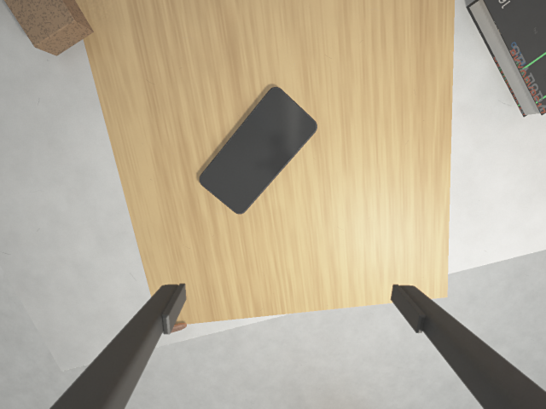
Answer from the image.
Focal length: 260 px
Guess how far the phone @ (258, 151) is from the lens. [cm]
31.1 cm, roughly.
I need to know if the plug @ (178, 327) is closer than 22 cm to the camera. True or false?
False.
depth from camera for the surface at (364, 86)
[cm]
The surface at (364, 86) sits about 30.1 cm away.
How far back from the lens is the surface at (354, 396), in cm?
Close to 124.8 cm.
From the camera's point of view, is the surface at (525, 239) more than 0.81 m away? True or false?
False.
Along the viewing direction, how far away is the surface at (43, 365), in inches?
Approximately 48.5 in.
